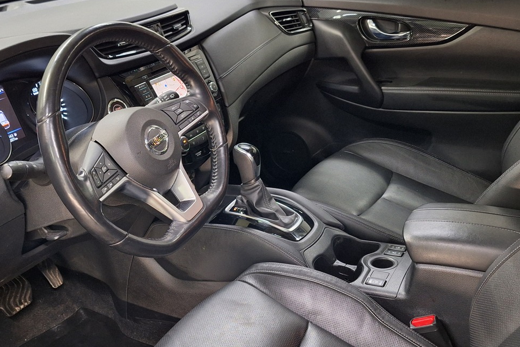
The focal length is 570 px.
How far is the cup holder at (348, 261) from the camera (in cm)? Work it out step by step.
Edge pixels: (313, 266), (379, 246)
True span ≈ 14.7 cm
Span in pixels = √((379 − 313)² + (266 − 246)²) = 69 px
Depth = focal length × true span ÷ span in pixels = 570 × 14.7 ÷ 69 = 121.4 cm
